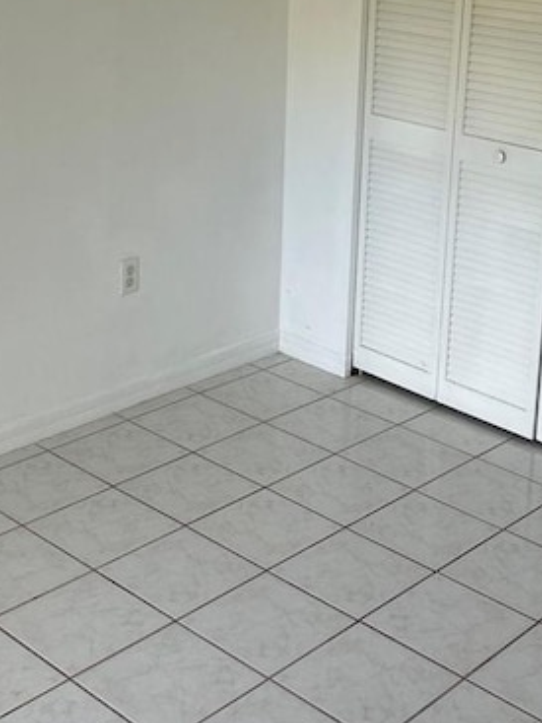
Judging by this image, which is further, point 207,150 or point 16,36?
point 207,150

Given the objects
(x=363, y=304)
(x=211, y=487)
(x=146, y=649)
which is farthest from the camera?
(x=363, y=304)

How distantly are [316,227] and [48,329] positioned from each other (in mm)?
958

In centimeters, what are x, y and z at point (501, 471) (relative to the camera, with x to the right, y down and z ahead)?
(64, 30, 342)

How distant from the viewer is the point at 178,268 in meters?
3.75

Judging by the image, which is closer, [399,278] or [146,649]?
[146,649]

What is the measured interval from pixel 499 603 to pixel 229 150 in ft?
5.41

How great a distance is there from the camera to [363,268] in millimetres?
3854

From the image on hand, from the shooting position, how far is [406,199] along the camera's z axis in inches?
144

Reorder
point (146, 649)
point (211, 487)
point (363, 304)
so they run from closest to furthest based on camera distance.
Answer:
point (146, 649) < point (211, 487) < point (363, 304)

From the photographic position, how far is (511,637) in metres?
2.73

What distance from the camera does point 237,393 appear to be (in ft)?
12.7

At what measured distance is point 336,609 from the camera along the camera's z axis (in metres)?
2.80

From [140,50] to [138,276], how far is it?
67 cm

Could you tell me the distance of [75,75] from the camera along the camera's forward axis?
10.7ft

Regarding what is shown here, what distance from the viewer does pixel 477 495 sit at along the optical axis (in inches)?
130

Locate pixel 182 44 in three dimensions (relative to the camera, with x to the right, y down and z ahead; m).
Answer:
(-0.26, -0.93, 3.50)

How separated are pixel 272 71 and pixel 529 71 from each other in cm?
91

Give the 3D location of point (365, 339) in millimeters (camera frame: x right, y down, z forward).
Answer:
(304, -73, 3928)

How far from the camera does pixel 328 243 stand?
3.90 meters

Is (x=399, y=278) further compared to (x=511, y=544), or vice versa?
(x=399, y=278)

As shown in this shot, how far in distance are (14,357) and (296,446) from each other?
82 centimetres

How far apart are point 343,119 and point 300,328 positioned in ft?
2.45
